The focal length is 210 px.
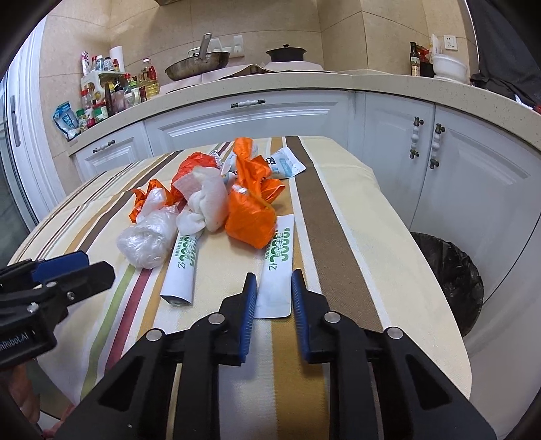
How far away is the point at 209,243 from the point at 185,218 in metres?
0.029

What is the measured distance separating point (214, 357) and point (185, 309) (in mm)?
67

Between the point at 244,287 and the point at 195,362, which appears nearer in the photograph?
the point at 195,362

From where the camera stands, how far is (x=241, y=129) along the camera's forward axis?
67.2 cm

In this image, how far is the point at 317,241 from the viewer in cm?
15.8

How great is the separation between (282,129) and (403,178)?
1.476 feet

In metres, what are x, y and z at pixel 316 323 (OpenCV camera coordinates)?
(0.018, 0.039, 0.079)

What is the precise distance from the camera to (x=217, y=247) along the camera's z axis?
0.162 m

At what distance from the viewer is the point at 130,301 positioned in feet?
0.398

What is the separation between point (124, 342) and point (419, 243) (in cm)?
52.2

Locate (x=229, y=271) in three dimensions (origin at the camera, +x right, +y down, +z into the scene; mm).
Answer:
(-30, 31, 141)

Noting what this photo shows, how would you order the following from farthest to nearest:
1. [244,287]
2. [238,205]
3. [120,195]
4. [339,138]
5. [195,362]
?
[339,138] → [120,195] → [238,205] → [244,287] → [195,362]

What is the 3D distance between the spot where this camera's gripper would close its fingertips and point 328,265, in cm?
3.8

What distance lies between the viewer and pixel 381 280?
0.395 ft

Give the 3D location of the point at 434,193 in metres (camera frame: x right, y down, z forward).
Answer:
(0.419, -0.088, 0.415)

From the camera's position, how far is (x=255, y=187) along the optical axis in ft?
0.501

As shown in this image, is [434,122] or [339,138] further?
[339,138]

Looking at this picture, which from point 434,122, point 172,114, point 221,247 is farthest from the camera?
point 172,114

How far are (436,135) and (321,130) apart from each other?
1.516ft

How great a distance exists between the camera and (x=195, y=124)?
2.087 ft

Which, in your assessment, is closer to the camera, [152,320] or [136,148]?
[152,320]

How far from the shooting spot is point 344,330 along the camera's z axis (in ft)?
0.227

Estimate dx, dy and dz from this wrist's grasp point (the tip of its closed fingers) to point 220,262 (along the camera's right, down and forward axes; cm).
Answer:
(-4.0, -1.1, 2.0)

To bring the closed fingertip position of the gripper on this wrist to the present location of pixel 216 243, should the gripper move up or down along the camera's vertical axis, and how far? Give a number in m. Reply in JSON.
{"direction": "up", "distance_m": 0.024}

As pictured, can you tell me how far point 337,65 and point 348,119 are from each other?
1.563ft

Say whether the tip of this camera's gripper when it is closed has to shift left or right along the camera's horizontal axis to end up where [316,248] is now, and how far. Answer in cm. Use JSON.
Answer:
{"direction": "right", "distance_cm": 3.1}

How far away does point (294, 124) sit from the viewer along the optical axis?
69.3 cm
